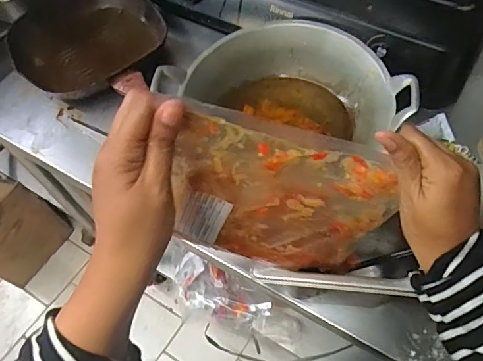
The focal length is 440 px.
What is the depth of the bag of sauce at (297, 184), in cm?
36.2
